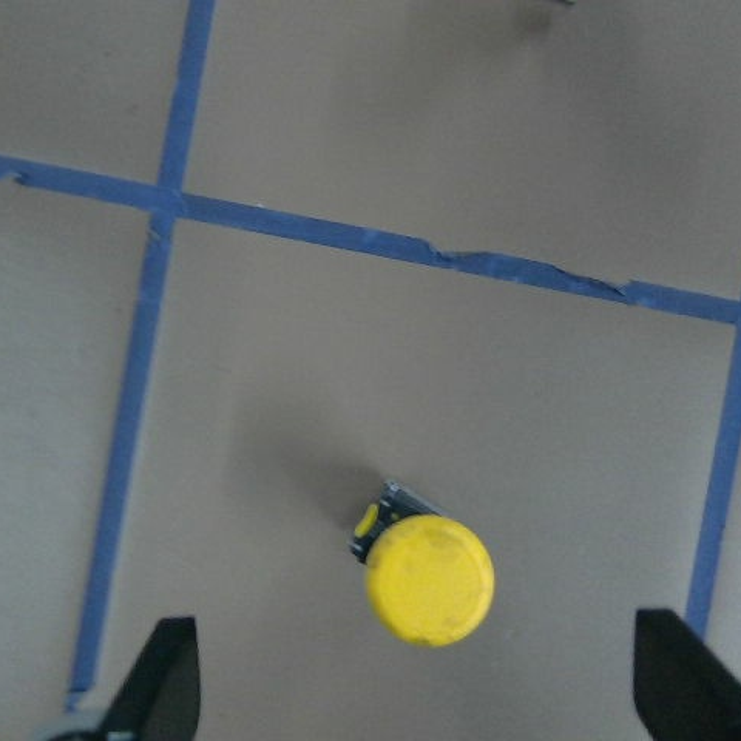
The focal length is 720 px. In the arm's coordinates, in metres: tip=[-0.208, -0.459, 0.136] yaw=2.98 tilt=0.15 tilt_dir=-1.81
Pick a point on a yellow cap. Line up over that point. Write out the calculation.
Yellow cap: pixel (428, 578)
Where the gripper would land: (396, 570)
Error right in the image ≈ 0.010 m
Error up in the image ≈ -0.002 m
Image right, in the arm's axes = (cos(yaw), sin(yaw)) = (cos(2.98), sin(2.98)) = (-0.987, 0.161)
Image up, in the arm's axes = (-sin(yaw), cos(yaw)) = (-0.161, -0.987)
Move = error right · image right + error up · image up = 0.010 · (-0.987, 0.161) + (-0.002) · (-0.161, -0.987) = (-0.010, 0.004) m
Goal = tip + move = (-0.208, -0.459) + (-0.010, 0.004) = (-0.218, -0.455) m
Distance to move = √((-0.010)² + 0.004²) = 0.011 m
Lined up before the move (within 0.02 m)? 0.011 < 0.02, so yes
